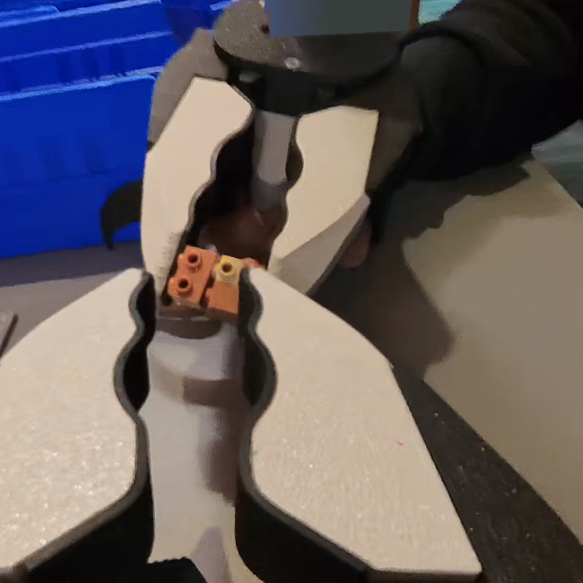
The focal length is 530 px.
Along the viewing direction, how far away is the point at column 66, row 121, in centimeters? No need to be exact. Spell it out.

Twenty-seven centimetres.

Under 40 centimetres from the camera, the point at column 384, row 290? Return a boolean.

True

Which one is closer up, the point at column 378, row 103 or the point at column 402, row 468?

The point at column 402, row 468.

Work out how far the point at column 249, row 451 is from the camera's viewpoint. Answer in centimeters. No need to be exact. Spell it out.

Eight centimetres.

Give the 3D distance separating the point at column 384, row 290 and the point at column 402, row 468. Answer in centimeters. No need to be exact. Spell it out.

Twenty-two centimetres.

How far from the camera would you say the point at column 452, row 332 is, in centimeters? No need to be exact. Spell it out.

Twenty-six centimetres.

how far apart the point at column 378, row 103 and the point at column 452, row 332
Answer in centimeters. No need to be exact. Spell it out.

Eleven centimetres.

